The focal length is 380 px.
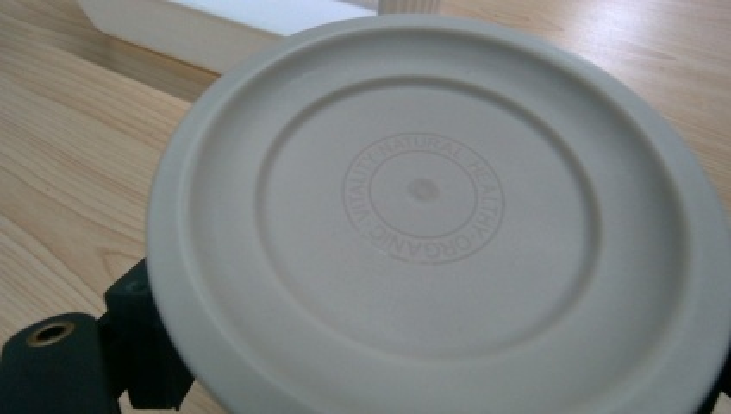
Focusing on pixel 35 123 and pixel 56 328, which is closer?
pixel 56 328

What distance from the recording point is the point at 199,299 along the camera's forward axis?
5.9 cm

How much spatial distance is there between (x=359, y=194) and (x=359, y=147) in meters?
0.012

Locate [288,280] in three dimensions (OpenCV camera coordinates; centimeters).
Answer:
(-1.3, 1.3, 6.7)

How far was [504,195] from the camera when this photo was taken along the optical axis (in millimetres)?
79

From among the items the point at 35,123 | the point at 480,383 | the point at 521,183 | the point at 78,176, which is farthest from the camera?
the point at 35,123

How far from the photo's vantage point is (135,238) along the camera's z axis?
0.168 m

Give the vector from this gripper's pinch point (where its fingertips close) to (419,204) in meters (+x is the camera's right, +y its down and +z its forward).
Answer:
(0.003, -0.009, -0.035)

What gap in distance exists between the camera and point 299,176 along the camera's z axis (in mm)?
80

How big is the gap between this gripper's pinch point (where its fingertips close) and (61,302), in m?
0.142

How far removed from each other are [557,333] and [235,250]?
0.058 m

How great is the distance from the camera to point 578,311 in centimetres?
6.4

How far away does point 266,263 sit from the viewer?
0.223 feet

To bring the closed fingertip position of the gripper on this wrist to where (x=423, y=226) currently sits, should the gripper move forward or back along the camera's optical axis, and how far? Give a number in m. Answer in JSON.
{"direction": "back", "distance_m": 0.037}

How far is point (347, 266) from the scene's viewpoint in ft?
0.231

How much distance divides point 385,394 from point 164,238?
0.045m

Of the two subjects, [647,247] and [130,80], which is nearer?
[647,247]

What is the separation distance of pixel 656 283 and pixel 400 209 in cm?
4.6

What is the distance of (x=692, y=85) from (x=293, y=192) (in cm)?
26.9

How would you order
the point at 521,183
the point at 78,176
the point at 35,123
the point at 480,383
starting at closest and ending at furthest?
the point at 480,383 → the point at 521,183 → the point at 78,176 → the point at 35,123

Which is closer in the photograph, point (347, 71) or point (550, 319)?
point (550, 319)

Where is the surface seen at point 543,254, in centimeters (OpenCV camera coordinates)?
(3.5, 0.9, 7.2)

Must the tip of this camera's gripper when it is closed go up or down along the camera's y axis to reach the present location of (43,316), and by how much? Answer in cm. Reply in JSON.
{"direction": "down", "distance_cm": 3.5}

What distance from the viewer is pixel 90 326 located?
6.2 cm

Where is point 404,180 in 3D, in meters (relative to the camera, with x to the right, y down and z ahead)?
(0.009, -0.006, 0.080)

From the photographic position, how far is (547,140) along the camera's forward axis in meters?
0.084

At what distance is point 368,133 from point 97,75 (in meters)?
0.237
